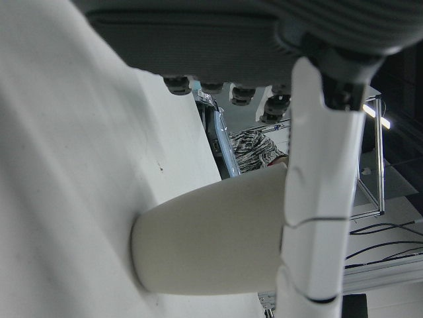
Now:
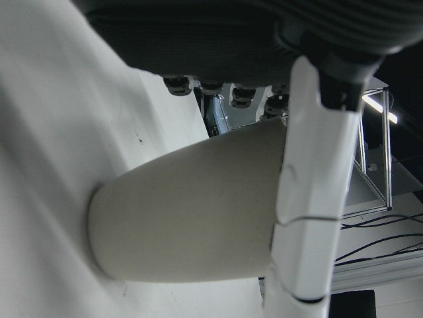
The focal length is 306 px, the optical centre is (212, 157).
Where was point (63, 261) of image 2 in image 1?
[118, 280]
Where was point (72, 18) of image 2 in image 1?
[111, 73]
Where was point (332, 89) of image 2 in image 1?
on the gripper
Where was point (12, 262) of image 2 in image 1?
[90, 284]
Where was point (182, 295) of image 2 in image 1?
[196, 302]
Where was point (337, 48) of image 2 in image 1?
on the gripper
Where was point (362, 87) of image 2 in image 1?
on the gripper
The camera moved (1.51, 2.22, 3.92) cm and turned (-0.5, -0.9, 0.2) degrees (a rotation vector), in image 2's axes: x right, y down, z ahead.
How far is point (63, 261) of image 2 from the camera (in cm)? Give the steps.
Match in image 1: (118, 280)
Lens distortion: small
With the camera's turn undone = (118, 280) rotated by (0.5, 0.9, -0.2) degrees = (124, 277)
Disparity in x = 124 − 63 = 61 px
Pixels from centre = 124 − 212 = -88 px
Depth = (focal length × move right − pixels from centre × move ahead) / disparity = (306 × 1.51 − (-88) × 3.92) / 61 = (462.06 − (-344.96)) / 61 = 807.02 / 61 = 13.2 cm
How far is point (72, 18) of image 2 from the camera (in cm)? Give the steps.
Match in image 1: (111, 73)
Lens distortion: small
With the camera's turn undone = (111, 73) rotated by (0.5, 0.9, -0.2) degrees = (116, 71)
Disparity in y = 71 − 18 = 53 px
Pixels from centre = 71 − 157 = -86 px
Depth = (focal length × move down − pixels from centre × move ahead) / disparity = (306 × 2.22 − (-86) × 3.92) / 53 = (679.32 − (-337.12)) / 53 = 1016.44 / 53 = 19.2 cm
